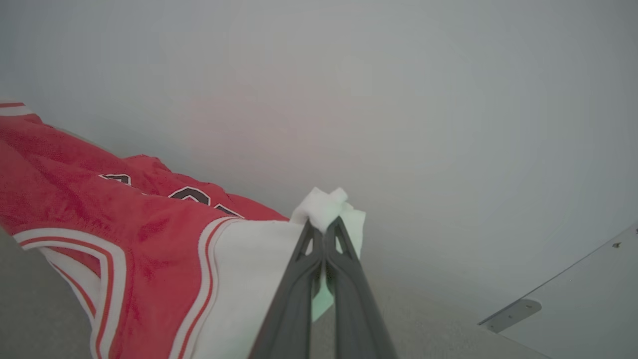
| closer to camera (the point at (316,25) vs the point at (572,265)) | point at (316,25) |
| the point at (233,20) depth estimate (inches) | 11.9 |
| Euclidean the point at (473,301)–the point at (233,20) (inches) | 23.8 |
| camera range to the point at (315,13) (inches) | 10.8 |
| the point at (315,140) camera range (inches) | 14.8 |
